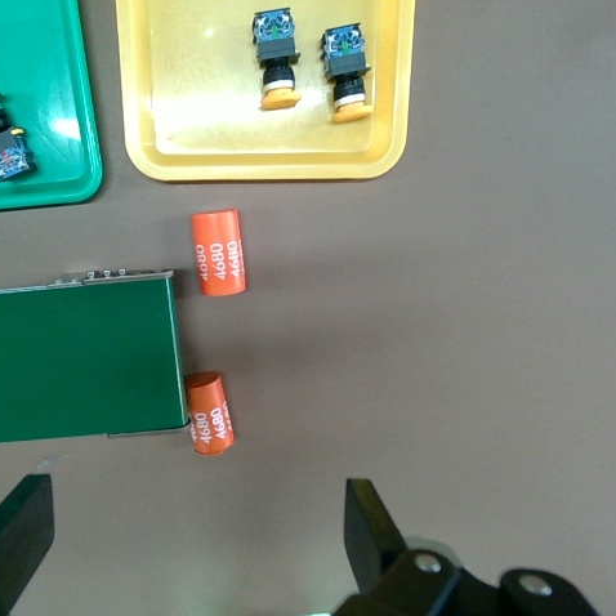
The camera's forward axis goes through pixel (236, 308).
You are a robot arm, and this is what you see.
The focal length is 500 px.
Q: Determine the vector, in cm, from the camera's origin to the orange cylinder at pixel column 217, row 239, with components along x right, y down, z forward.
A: (-1.9, -6.6, 47.5)
